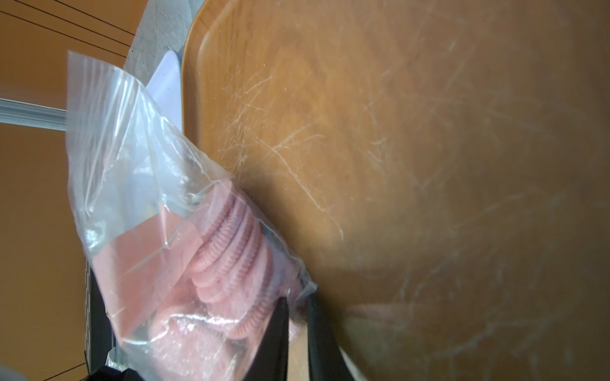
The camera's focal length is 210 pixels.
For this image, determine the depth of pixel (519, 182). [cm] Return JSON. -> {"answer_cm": 5.5}
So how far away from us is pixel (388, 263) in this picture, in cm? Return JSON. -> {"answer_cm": 7.6}
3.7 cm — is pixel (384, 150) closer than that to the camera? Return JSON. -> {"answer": false}
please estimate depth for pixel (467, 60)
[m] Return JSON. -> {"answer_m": 0.062}
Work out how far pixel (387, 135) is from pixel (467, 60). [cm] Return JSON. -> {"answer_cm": 2.9}
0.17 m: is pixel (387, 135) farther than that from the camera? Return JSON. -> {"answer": false}
